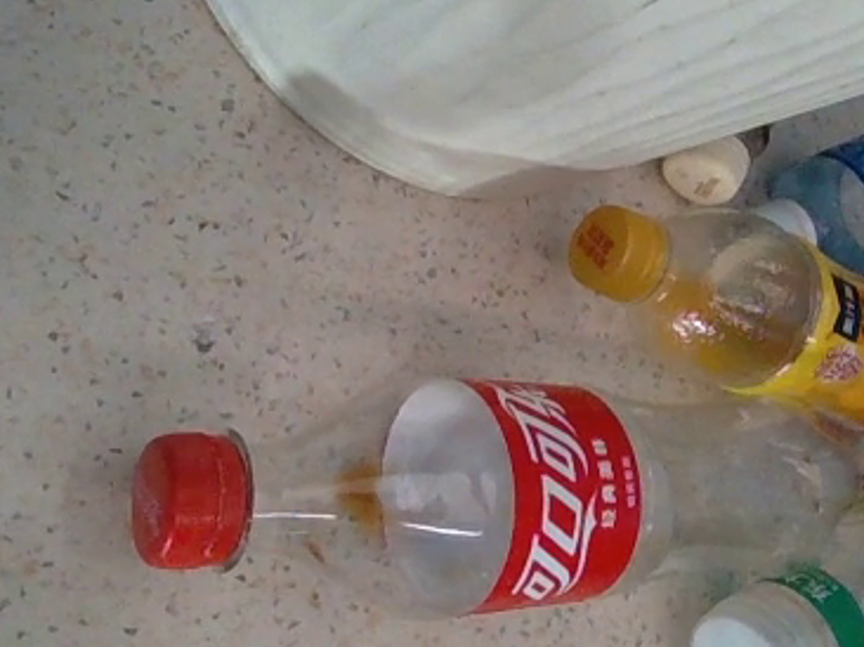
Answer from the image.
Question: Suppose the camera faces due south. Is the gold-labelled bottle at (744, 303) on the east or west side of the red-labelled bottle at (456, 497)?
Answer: West

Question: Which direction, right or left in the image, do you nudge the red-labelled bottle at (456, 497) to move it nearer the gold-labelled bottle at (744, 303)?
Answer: Right

